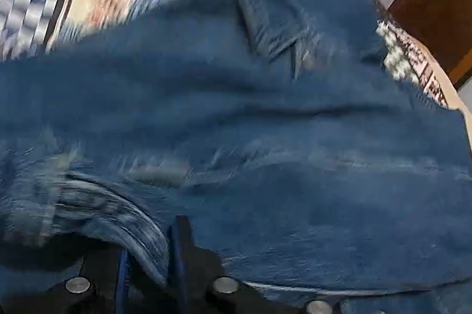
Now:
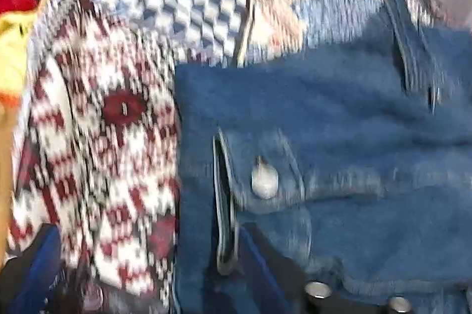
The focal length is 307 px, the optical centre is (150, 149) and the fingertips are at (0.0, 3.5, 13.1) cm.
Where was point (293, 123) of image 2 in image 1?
[77, 111]
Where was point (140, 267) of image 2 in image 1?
out of view
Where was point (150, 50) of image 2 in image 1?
out of view
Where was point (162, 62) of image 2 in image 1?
out of view
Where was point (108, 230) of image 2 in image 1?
out of view
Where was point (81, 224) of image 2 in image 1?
out of view
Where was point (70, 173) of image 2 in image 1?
out of view
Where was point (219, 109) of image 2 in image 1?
out of view
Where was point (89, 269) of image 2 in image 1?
out of view
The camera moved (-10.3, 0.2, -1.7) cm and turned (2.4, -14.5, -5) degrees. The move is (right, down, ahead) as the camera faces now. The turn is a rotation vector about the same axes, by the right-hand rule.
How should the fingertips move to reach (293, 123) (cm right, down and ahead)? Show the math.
Same point in image 1: (77, 111)
Lens distortion: too large to triangulate
Depth by eye ≈ 21.1 cm
Right of the camera ≈ 10.6 cm
Down from the camera ≈ -1.9 cm
Offset = (right, down, depth) − fingertips = (10.6, -1.9, 21.1) − (0.0, 3.5, 13.1) = (10.6, -5.4, 8.0) cm
Would the fingertips close on that exact spot? no
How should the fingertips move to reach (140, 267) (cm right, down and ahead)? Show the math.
Same point in image 1: out of view, so can't triangulate
Depth by eye ≈ 19.4 cm
Right of the camera ≈ -0.7 cm
Down from the camera ≈ 7.9 cm
Offset = (right, down, depth) − fingertips = (-0.7, 7.9, 19.4) − (0.0, 3.5, 13.1) = (-0.7, 4.4, 6.3) cm
Would the fingertips close on that exact spot? no
